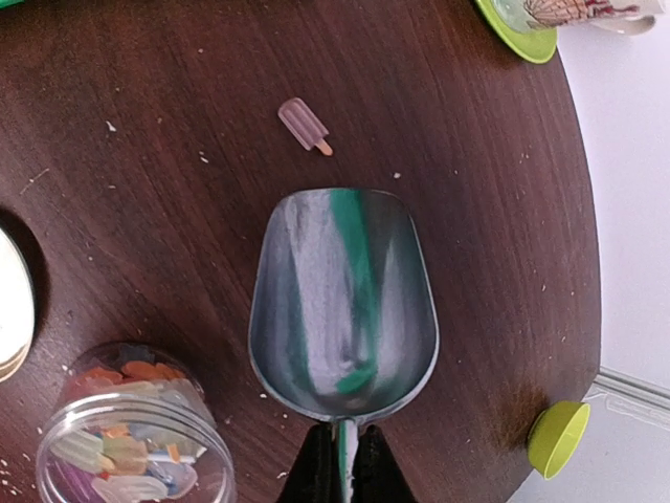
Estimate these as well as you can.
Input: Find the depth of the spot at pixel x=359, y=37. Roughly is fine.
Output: The z-distance from the camera to the spot at pixel x=359, y=37 is 185 mm.
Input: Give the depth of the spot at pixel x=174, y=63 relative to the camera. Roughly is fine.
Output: The range from the camera to the spot at pixel x=174, y=63 is 139 mm.
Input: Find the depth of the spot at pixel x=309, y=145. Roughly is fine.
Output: Judging by eye, the spot at pixel x=309, y=145 is 179 mm from the camera.
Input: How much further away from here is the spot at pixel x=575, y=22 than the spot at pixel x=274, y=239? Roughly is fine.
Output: Behind the spot at pixel x=274, y=239, at a greater camera distance, sits the spot at pixel x=575, y=22, by 75 mm.
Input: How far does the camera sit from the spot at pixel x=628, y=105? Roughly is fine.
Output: From the viewpoint of this photo, the spot at pixel x=628, y=105 is 285 mm away.
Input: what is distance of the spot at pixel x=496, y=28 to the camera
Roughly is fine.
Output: Along the camera's viewing axis, the spot at pixel x=496, y=28 is 223 mm out.
